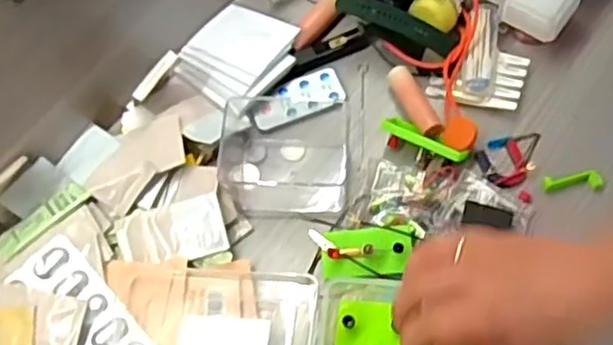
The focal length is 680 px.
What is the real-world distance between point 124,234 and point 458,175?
280 millimetres

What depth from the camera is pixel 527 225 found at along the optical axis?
541 mm

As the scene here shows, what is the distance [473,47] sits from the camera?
24.39 inches

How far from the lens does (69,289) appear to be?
1.843 feet

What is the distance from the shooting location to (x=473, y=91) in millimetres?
605

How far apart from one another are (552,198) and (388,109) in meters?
0.17

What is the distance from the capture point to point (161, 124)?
0.61 metres

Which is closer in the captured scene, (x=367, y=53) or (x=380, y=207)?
(x=380, y=207)

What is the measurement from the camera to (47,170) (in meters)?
0.59

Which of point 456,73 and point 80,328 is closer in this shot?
point 80,328

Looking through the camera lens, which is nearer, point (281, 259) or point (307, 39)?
point (281, 259)

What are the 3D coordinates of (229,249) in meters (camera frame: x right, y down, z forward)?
(-0.062, 0.064, 0.565)

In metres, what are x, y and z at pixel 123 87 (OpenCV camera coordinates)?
(-0.162, -0.074, 0.652)

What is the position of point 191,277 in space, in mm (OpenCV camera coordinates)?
(-90, 84, 551)

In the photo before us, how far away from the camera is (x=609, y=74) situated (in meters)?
0.60

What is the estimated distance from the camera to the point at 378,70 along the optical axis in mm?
640

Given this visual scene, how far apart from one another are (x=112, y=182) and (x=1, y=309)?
0.425 ft

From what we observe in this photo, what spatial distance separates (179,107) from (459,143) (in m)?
0.24

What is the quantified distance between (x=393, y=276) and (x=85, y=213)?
0.26 metres

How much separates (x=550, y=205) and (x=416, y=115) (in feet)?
0.46

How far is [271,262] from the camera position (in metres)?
0.58
